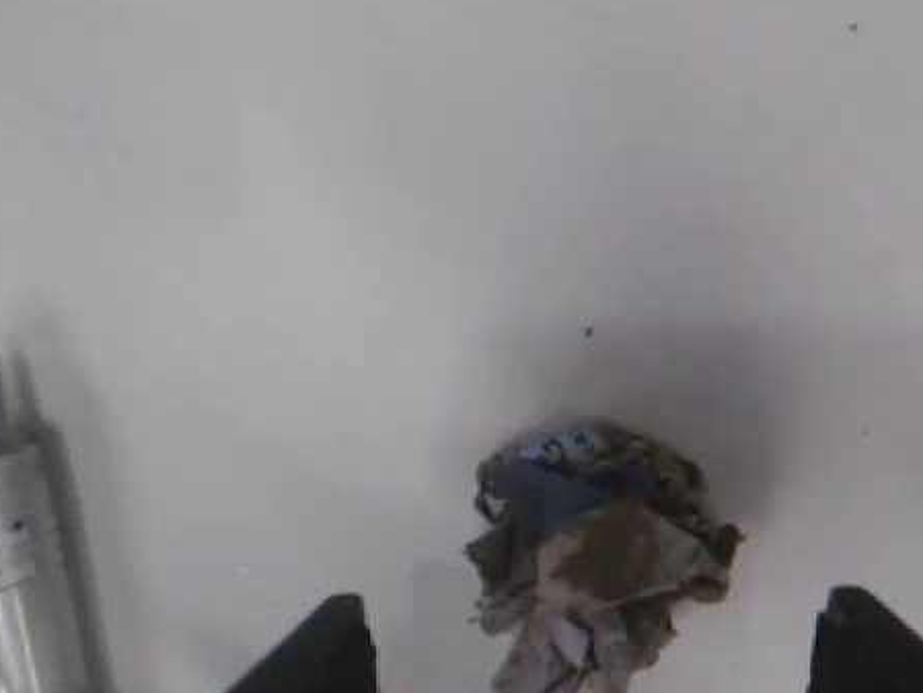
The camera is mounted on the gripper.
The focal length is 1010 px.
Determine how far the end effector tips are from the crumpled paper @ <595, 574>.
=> 6 mm
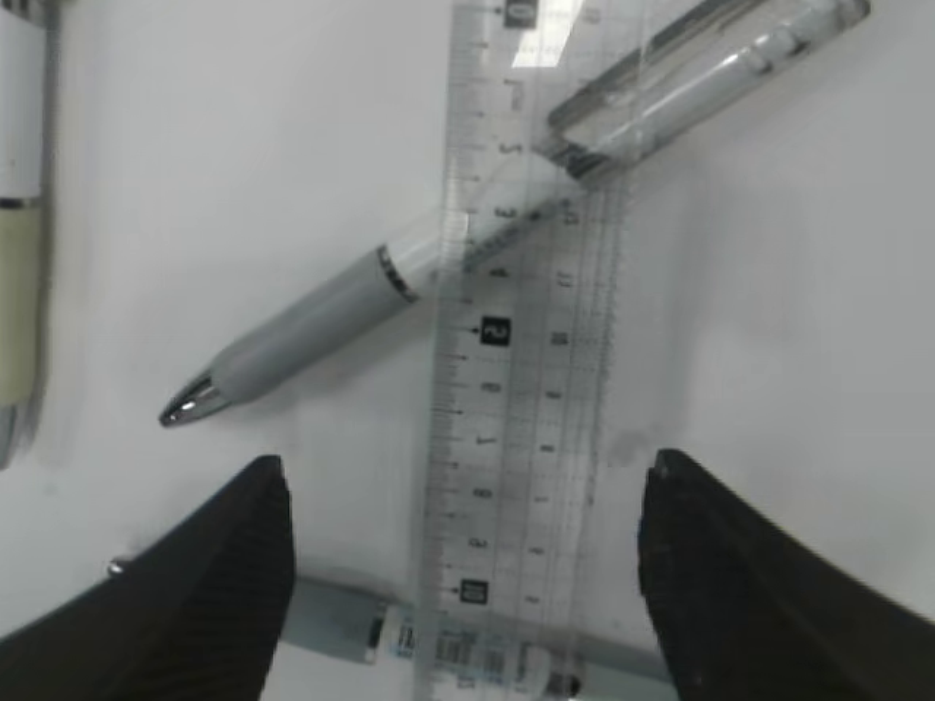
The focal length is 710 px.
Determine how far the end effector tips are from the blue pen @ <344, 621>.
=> 46 mm
